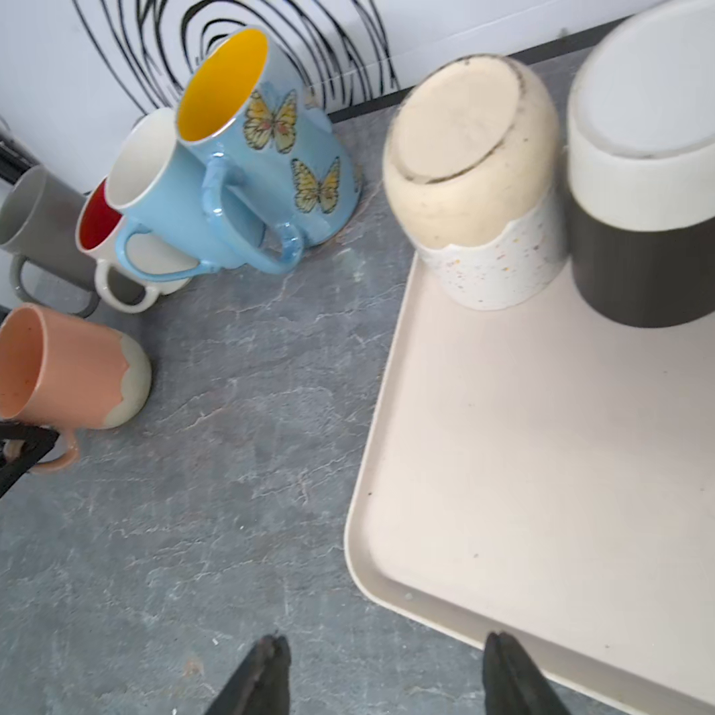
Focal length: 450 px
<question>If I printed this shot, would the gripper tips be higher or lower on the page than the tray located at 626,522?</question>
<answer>Lower</answer>
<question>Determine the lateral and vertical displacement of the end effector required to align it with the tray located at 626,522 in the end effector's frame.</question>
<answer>11.6 centimeters right and 5.6 centimeters down</answer>
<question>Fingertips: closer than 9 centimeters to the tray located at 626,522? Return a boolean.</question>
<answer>False</answer>
